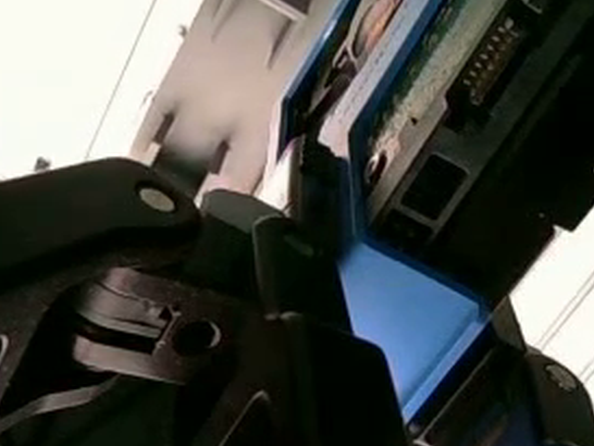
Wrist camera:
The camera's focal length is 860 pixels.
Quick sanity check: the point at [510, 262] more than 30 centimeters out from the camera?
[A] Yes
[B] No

B

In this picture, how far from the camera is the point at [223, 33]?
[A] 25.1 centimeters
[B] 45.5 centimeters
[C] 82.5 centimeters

B

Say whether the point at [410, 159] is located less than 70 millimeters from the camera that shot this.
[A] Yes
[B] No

B

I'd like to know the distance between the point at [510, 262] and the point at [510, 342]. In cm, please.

1.3 centimeters

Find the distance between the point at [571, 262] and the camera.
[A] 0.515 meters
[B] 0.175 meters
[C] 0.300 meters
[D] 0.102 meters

A

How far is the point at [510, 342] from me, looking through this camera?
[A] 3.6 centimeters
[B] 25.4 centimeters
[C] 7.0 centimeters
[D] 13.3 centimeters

D

